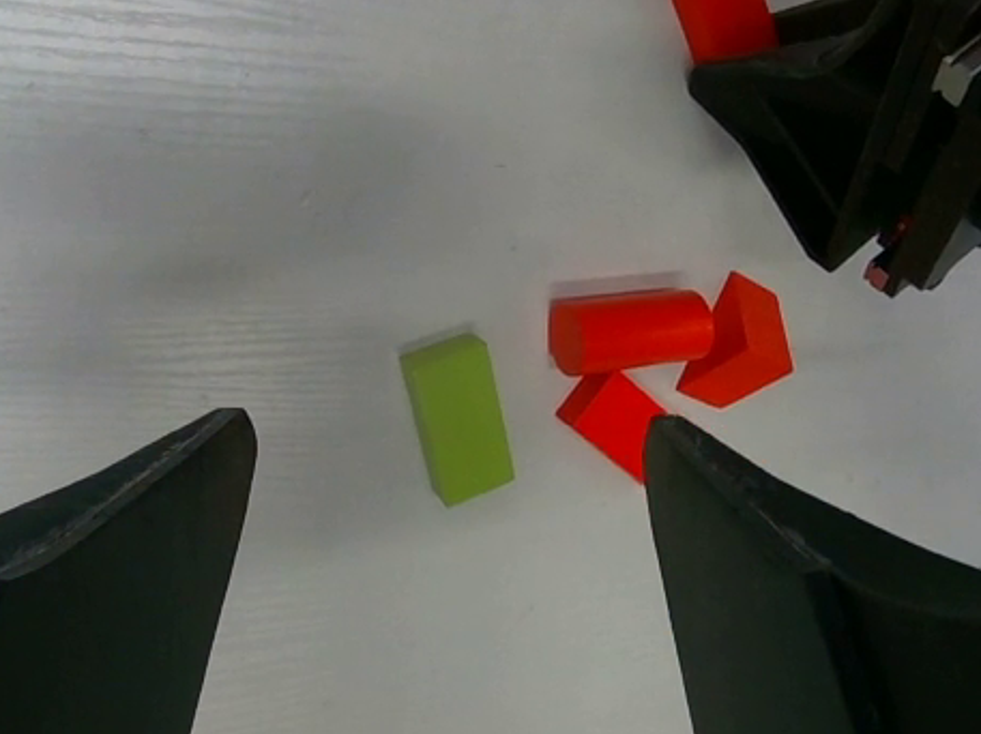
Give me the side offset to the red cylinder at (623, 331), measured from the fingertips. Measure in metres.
0.051 m right
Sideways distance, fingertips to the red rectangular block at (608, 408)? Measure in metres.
0.049 m right
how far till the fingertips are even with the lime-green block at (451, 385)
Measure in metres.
roughly 0.070 m
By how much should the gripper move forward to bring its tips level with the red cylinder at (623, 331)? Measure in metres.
roughly 0.088 m
